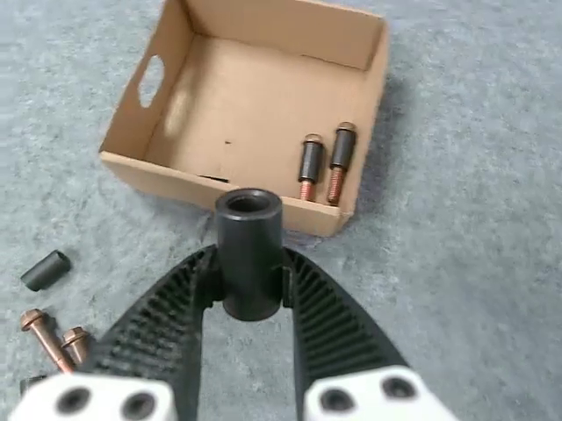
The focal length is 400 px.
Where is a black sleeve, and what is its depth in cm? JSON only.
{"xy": [250, 250], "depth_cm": 12.1}
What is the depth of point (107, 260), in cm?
34.3
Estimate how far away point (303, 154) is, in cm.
35.5
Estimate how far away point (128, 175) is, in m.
0.323
